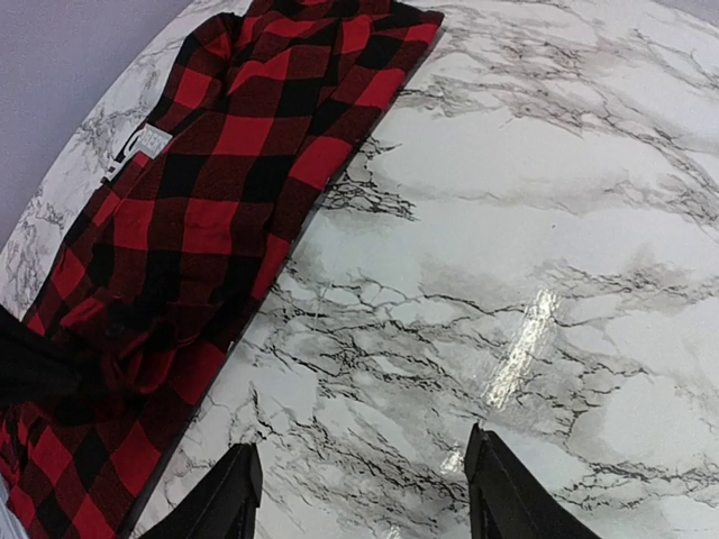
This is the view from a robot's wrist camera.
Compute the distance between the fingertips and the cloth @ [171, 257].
approx. 8.0 inches
